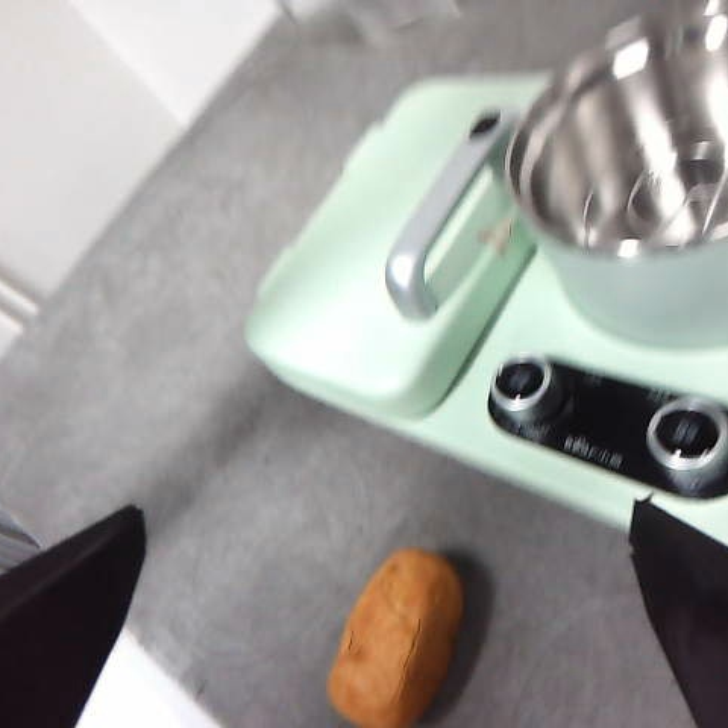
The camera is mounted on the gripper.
How much more must the gripper move forward for its fingers to be level with the potato seen at (398,636)? Use a full sentence. -> Measured along the approach axis, the fingertips are short of the potato seen at (398,636) by 0.169 meters.
How much more must the gripper move forward for its fingers to be level with the steamer seen at (678,166)? Use a full sentence. -> Measured along the approach axis, the fingertips are short of the steamer seen at (678,166) by 0.264 meters.
Left of the end effector or right of it, where's the steamer seen at (678,166)? Use a full sentence. -> Relative to the gripper, the steamer seen at (678,166) is on the right.
The steamer seen at (678,166) relative to the end effector axis, up/down, as seen from the wrist camera? Use a full sentence. -> For the arm to point straight at the steamer seen at (678,166), its up/down shift in the gripper's own frame is 0.038 meters up.
End effector frame, image vertical: up or down toward the potato seen at (398,636)? Use a full sentence. -> For the jaws to point directly at the potato seen at (398,636), the camera frame direction is down.
How much lateral travel brings the tool tip in line with the potato seen at (398,636)? Use a full sentence. -> To line the gripper up with the potato seen at (398,636), it needs to move 0.005 meters right.
